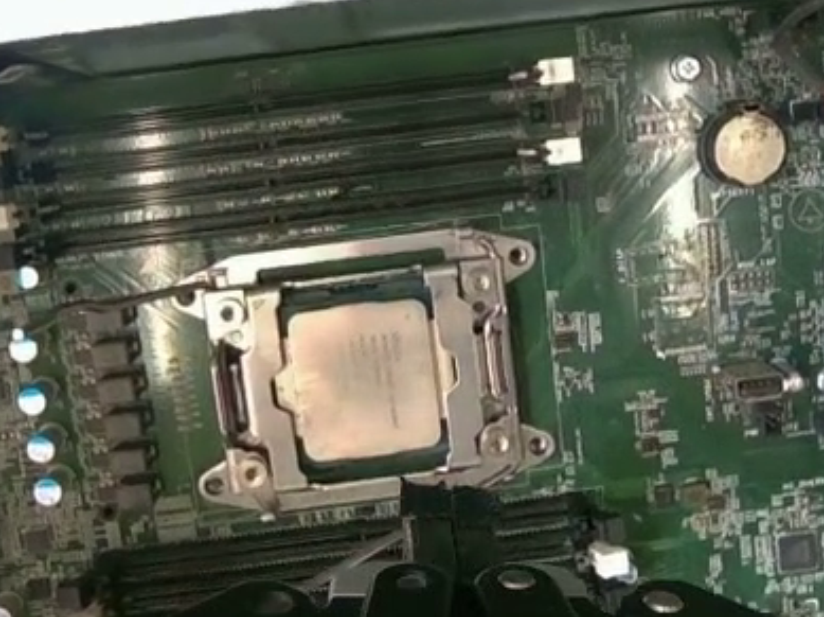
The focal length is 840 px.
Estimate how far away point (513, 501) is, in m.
0.246
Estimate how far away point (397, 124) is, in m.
0.234
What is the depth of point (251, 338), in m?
0.237
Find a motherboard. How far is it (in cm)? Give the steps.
Location: (142, 331)
Edge pixels: (283, 58), (317, 585)
Span in the image = √((317 − 283)² + (585 − 58)²) = 528 px
Physical span ≈ 15.2 cm
Distance = focal length × physical span ÷ span in the image = 840 × 15.2 ÷ 528 = 24.2 cm
